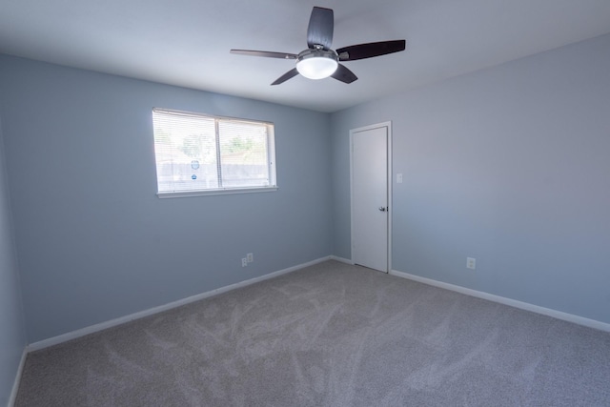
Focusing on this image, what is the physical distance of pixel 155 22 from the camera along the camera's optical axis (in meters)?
1.83

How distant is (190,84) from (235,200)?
4.62 feet

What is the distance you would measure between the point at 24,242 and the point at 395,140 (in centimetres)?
397

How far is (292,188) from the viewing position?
13.6 ft

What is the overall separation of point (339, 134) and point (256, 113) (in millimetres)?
1408

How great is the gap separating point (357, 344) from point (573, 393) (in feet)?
4.45

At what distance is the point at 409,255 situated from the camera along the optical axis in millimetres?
3697

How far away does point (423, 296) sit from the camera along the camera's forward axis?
10.3 ft

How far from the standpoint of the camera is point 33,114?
230 centimetres

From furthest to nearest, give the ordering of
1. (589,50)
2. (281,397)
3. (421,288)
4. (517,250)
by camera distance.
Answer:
(421,288) → (517,250) → (589,50) → (281,397)

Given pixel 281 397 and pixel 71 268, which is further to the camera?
pixel 71 268

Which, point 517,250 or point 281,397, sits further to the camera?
point 517,250

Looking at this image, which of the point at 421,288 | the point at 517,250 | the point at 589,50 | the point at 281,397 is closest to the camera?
the point at 281,397

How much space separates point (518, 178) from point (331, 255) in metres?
2.85

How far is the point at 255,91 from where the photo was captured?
329 centimetres

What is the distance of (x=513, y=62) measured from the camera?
2670mm

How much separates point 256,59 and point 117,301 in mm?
2646

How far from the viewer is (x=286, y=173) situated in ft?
13.3

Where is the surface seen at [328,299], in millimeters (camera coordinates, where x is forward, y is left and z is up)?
(3146, -264, -1089)

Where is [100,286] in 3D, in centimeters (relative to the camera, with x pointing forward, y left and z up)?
(263, 194, -79)

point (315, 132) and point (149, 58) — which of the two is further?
point (315, 132)

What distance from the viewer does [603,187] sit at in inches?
90.6

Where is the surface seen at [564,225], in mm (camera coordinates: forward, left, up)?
(2504, -2339, -197)
